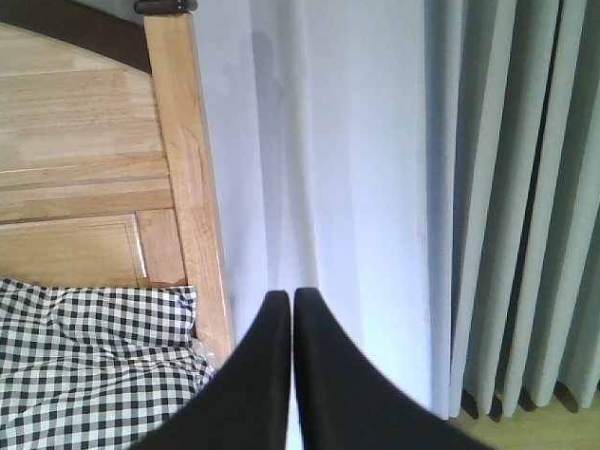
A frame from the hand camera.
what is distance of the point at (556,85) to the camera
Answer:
about 91.4cm
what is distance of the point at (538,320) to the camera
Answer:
about 120.3cm
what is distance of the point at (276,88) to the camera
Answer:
about 82.8cm
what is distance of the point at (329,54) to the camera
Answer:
about 79.4cm
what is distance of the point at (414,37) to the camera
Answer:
about 80.3cm
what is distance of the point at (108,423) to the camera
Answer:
about 60.4cm
